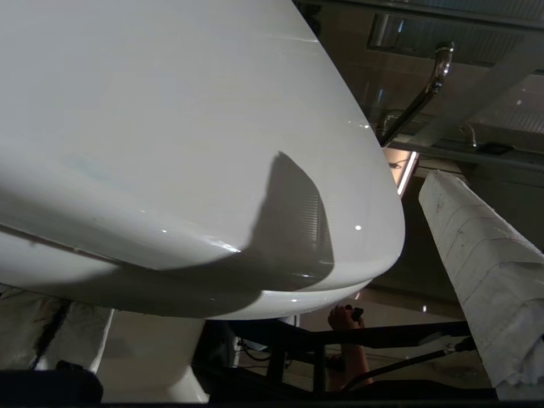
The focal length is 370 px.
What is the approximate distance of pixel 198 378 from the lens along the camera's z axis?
36.4cm

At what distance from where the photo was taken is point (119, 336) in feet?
1.390

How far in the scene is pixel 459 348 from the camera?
38.5 centimetres

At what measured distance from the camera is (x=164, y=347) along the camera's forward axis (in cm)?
38.8

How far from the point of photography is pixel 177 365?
0.365 meters

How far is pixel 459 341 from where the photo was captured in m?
0.387

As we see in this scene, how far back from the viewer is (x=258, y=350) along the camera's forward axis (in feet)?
1.447

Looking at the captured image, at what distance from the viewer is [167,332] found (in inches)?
15.96
